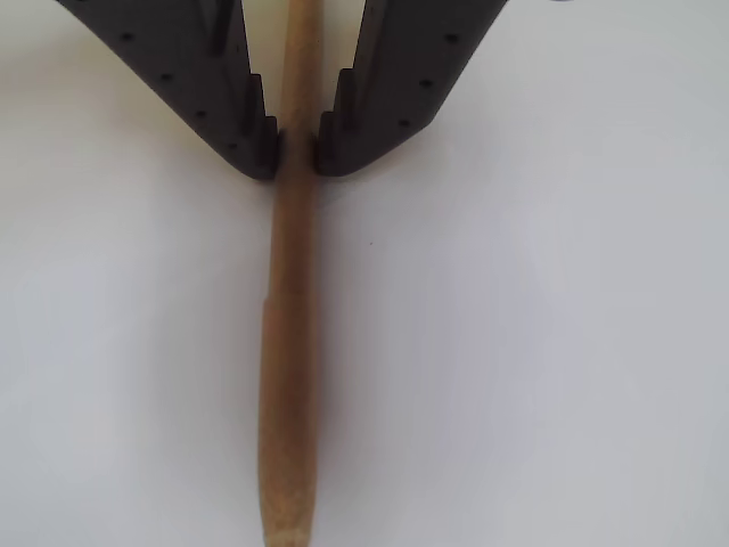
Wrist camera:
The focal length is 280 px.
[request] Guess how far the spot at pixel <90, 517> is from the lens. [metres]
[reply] About 0.088 metres
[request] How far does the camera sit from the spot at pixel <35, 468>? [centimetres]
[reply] About 8.9 centimetres
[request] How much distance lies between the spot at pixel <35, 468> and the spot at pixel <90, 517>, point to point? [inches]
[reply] About 1.0 inches
